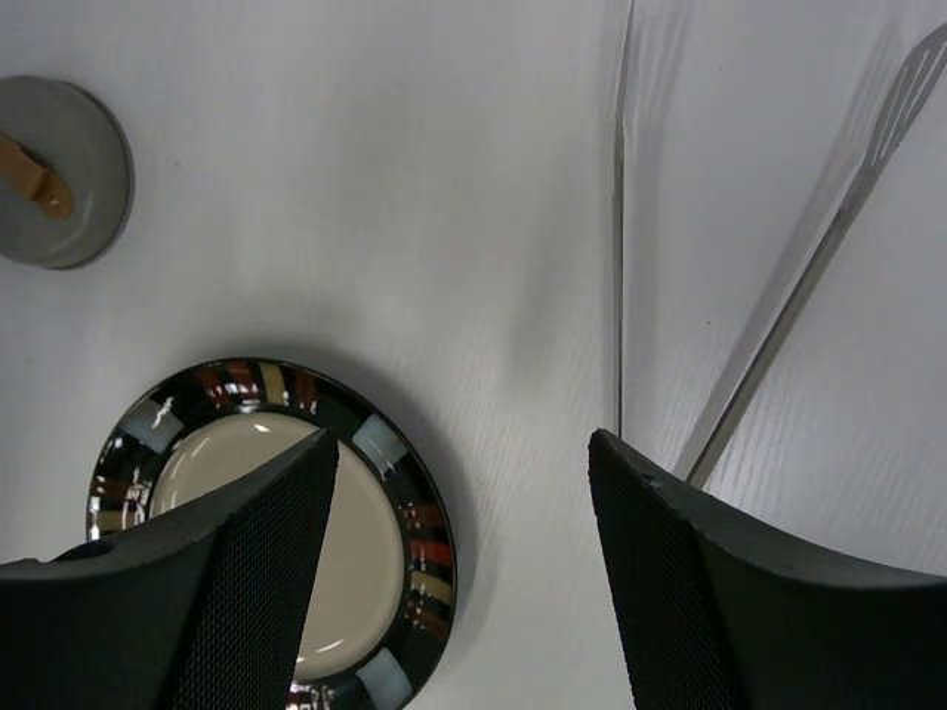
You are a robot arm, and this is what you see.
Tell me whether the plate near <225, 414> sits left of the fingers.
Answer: Yes
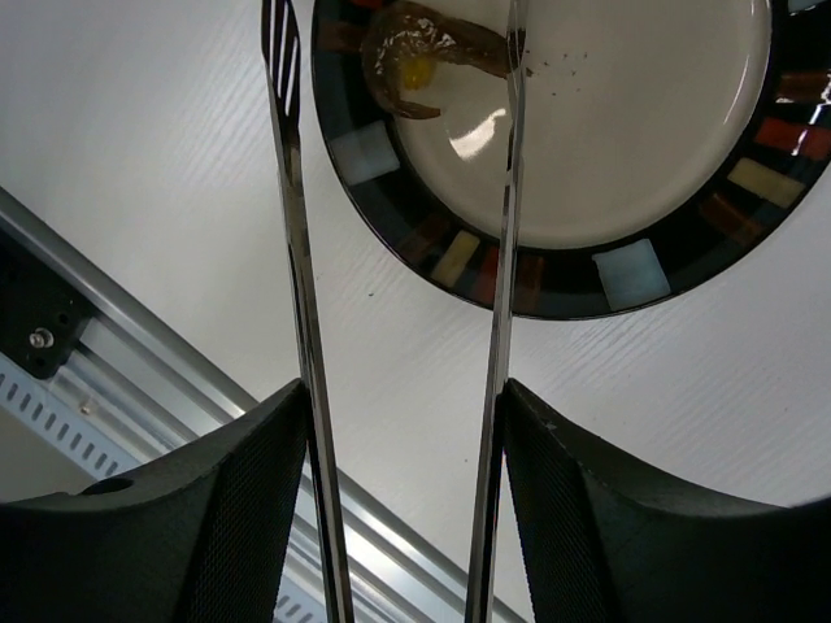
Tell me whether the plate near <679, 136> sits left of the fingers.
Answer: No
